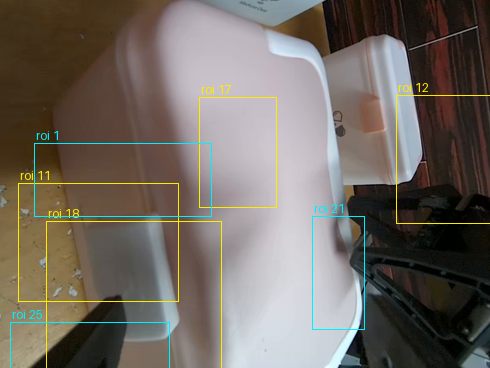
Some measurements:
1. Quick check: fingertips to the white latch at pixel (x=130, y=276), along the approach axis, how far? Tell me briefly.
About 1.8 centimetres along the axis.
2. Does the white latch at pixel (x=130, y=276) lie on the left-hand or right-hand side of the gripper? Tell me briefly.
Easy: left.
